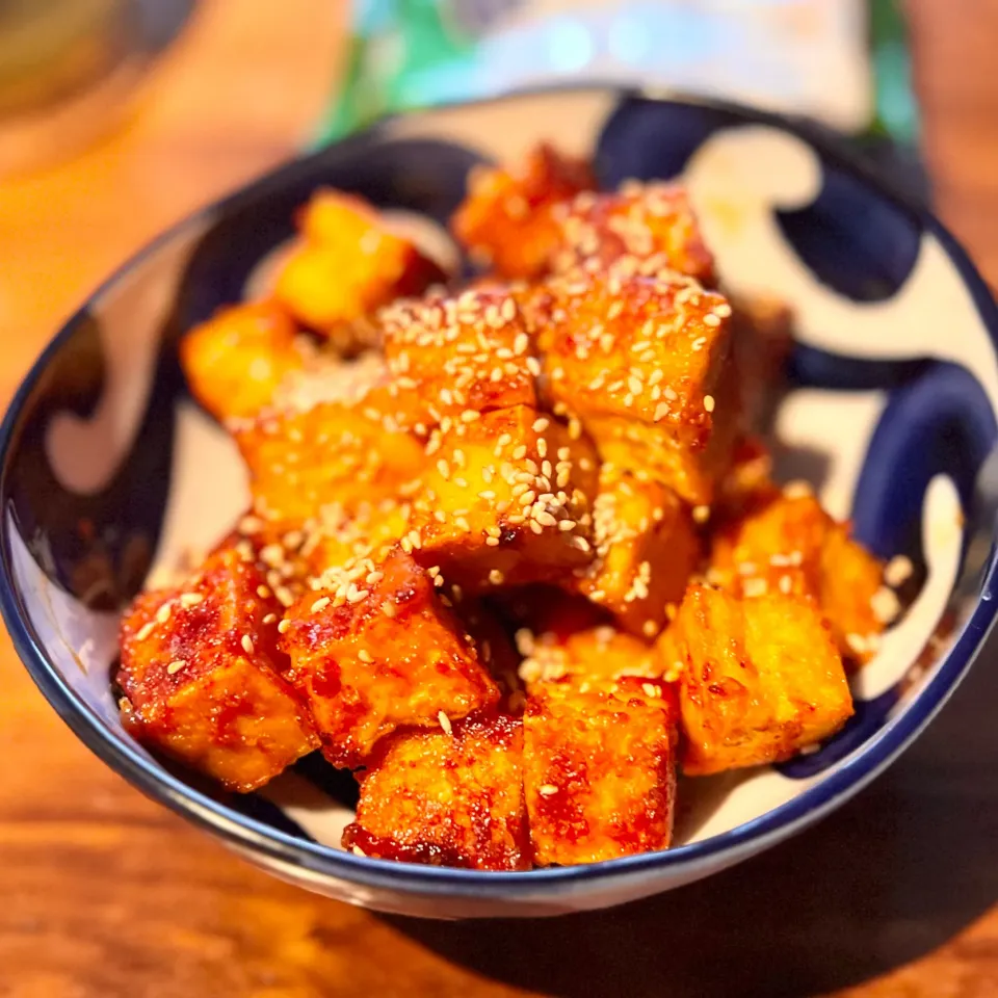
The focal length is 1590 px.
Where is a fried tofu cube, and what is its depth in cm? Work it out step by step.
Pixel: (213, 677)
Opposite edges: (184, 587), (253, 789)
Apparent span = sqrt((253 - 184)^2 + (789 - 587)^2) = 213 px
Actual span: about 3.0 cm
Distance = focal length * actual span / apparent span = 1590 * 3.0 / 213 = 22.4 cm
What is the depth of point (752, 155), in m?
0.283
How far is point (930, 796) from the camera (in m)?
0.233
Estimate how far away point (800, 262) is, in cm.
28.3
